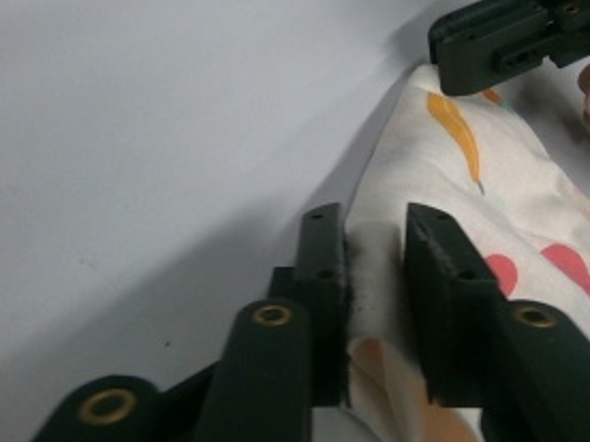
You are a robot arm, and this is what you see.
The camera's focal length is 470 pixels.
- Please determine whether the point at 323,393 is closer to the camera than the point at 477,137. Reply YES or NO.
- YES
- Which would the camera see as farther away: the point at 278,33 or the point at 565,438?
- the point at 278,33
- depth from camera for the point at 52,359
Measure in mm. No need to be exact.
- 85 mm
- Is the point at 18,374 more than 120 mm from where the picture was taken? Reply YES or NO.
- NO
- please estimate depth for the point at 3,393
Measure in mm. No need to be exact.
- 79 mm
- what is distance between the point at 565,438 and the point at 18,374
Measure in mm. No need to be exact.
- 82 mm
